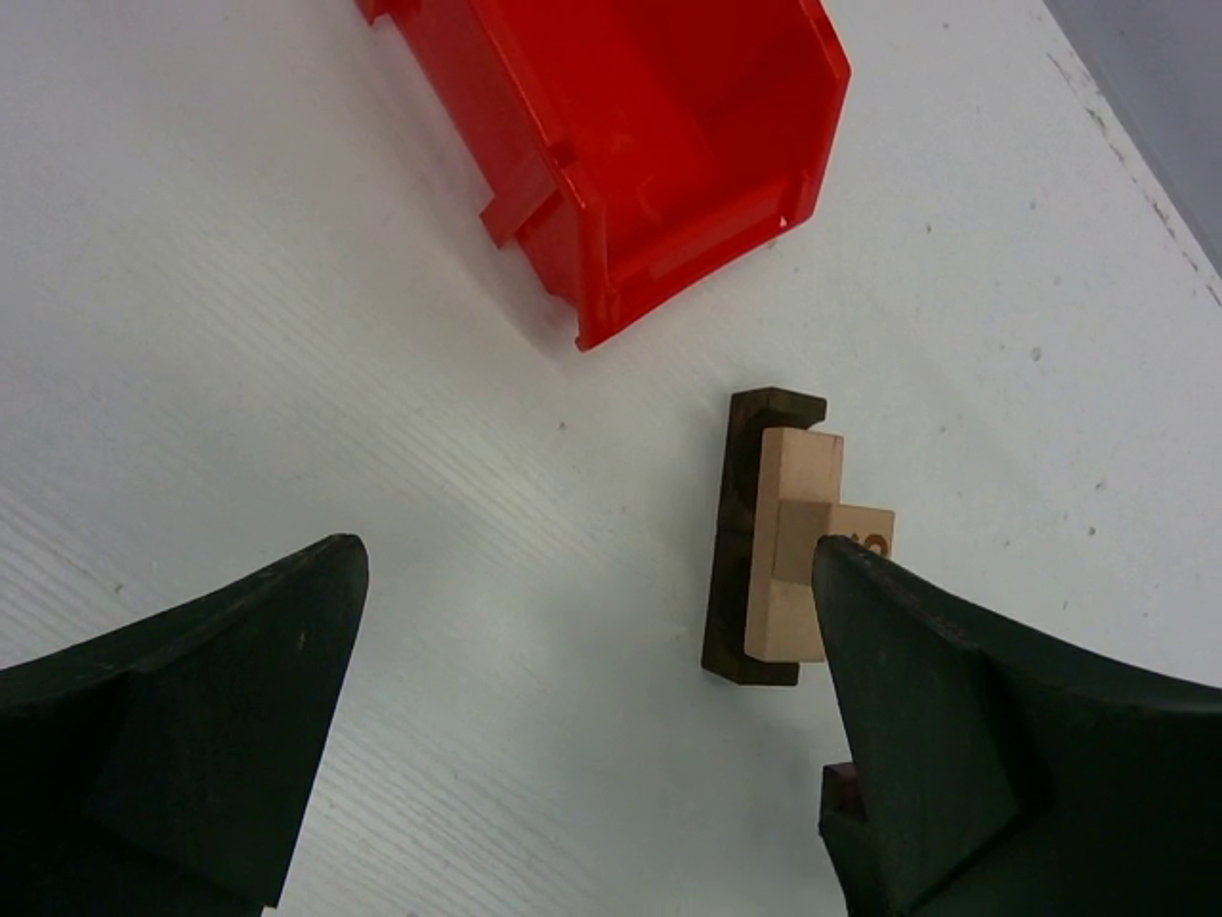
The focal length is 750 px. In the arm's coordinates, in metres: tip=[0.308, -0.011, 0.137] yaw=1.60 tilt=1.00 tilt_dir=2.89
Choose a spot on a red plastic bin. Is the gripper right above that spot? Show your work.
Red plastic bin: pixel (646, 138)
Going straight down, the gripper lands at: (446, 563)
Offset right in the image: about 0.077 m
Offset up in the image: about 0.178 m
Image right, in the arm's axes = (cos(yaw), sin(yaw)) = (cos(1.60), sin(1.60)) = (-0.029, 1.000)
Image up, in the arm's axes = (-sin(yaw), cos(yaw)) = (-1.000, -0.029)
Move = offset right * image right + offset up * image up = 0.077 * (-0.029, 1.000) + 0.178 * (-1.000, -0.029) = (-0.180, 0.072) m
New position = tip + move = (0.308, -0.011) + (-0.180, 0.072) = (0.128, 0.061) m
Distance to move = sqrt((-0.180)^2 + 0.072^2) = 0.194 m
Lined up (within 0.02 m)? 0.194 >= 0.02, so no
